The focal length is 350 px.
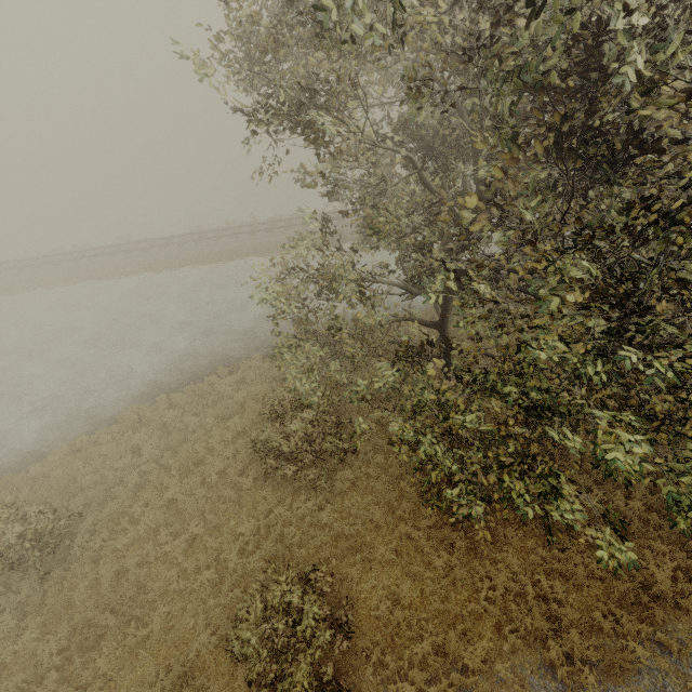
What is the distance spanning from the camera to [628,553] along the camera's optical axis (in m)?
6.03

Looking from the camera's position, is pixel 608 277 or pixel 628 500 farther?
pixel 628 500

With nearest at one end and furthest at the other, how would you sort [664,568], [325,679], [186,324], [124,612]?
[325,679]
[664,568]
[124,612]
[186,324]

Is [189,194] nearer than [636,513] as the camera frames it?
No

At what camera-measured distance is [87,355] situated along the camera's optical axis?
1897 centimetres

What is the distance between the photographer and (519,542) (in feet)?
29.8

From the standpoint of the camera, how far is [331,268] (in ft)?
29.7

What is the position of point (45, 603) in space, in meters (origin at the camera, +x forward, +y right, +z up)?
(9.62, -8.34, -7.17)

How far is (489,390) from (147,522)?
10579 millimetres

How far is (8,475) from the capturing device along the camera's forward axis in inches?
504

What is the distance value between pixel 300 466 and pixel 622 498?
905cm

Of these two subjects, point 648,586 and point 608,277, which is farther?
point 648,586

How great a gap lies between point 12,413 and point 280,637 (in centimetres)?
1701

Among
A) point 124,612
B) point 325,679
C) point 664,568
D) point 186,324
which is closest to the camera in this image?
point 325,679

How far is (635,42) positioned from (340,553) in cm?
1096

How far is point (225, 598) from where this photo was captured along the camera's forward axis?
29.5ft

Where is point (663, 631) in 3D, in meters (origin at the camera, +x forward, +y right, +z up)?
(7.68, 7.05, -6.35)

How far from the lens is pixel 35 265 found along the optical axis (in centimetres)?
2745

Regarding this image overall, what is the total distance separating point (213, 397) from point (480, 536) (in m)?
11.4

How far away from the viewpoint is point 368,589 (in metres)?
9.01

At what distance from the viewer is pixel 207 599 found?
906 cm
